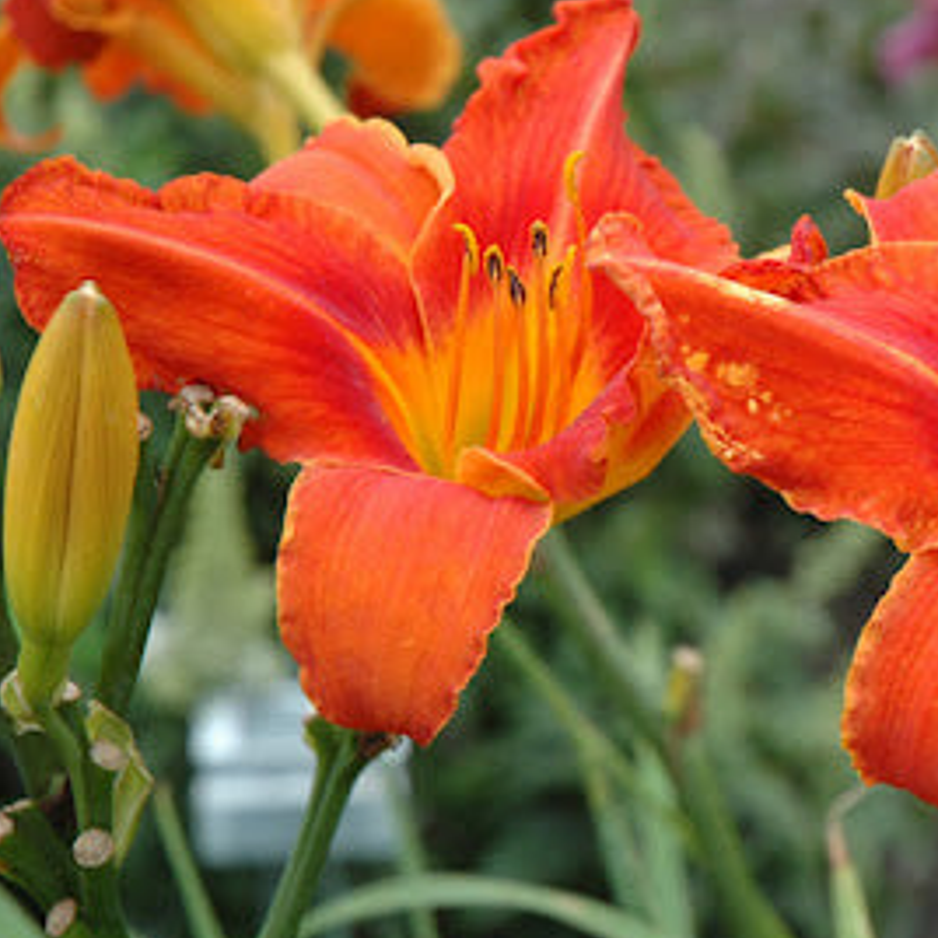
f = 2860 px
Prompt: Which one is farther, camera-wise: the spot at (x=169, y=257) or the spot at (x=274, y=43)? Reply in plain English.
Response: It's the spot at (x=274, y=43).

Prompt: Give me the direct distance from the ruffled orange petal at (x=859, y=386) to the flower stem at (x=148, y=565). In millimetres, please. No need to be exact. Reply in plain English.
Response: Straight line: 102 mm.

Prompt: How far from the spot at (x=908, y=603) is the spot at (x=169, y=257) (millimetres)? No need to be exact. Reply in plain English.
Response: About 111 mm.

Prompt: Would the flower stem at (x=148, y=565) be more than 600 mm from the camera in this shot? True or false?
Response: false

Prompt: distance between the spot at (x=533, y=243) and the spot at (x=274, y=43) (millimetres)? No need to be exact. Reply in plain English.
Response: Looks like 149 mm.

